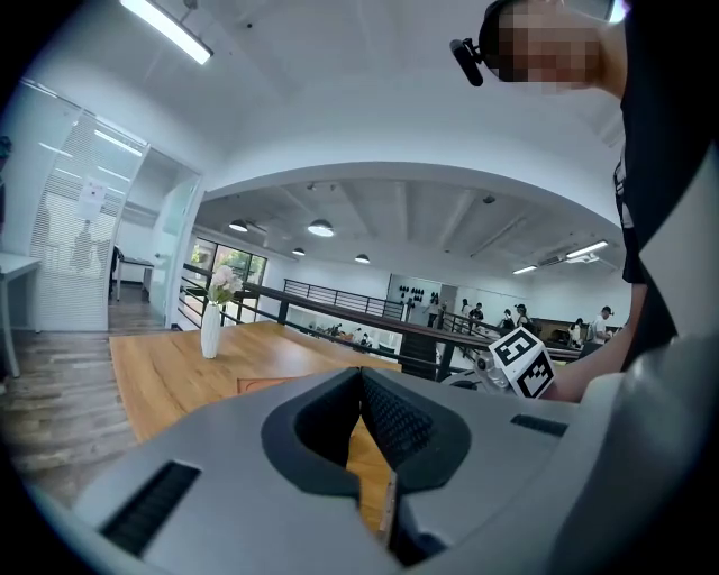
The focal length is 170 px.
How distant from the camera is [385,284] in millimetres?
6390

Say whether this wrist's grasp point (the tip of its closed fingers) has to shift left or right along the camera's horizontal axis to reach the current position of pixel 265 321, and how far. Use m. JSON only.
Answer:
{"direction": "left", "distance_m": 0.714}

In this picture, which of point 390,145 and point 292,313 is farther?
point 292,313

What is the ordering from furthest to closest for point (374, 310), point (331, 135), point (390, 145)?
point (374, 310)
point (331, 135)
point (390, 145)

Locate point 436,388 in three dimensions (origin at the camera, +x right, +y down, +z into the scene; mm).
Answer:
(41, 54, 77)

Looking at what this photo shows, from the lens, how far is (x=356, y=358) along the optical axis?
0.92 m

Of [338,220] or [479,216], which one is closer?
[479,216]

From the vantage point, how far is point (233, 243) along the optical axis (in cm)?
465.3

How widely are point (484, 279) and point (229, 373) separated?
681.4 cm

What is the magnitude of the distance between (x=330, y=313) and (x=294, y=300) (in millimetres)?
336

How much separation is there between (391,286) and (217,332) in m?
5.98

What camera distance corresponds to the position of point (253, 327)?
39.01 inches

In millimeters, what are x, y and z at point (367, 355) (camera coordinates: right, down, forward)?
(53, 435, 1010)

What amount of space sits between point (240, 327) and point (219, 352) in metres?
0.36

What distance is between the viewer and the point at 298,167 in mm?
1403

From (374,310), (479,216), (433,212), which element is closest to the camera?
(479,216)

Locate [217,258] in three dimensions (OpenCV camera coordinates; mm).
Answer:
(-4625, -880, 4555)

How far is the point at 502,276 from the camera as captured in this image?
499.8 cm

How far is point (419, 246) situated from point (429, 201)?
2.25m

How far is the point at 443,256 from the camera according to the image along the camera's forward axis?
565.3 centimetres

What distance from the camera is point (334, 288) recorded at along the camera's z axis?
22.948ft

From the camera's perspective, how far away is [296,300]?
4.301 feet

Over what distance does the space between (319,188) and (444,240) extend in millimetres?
4232

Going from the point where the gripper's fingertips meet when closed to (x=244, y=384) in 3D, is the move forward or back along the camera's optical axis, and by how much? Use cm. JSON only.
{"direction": "forward", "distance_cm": 26.4}

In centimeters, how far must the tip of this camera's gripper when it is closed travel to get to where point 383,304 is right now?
641.4

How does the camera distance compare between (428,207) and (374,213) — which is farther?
(374,213)

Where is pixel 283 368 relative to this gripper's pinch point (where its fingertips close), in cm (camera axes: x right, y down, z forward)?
(-32.6, 29.8, 52.8)
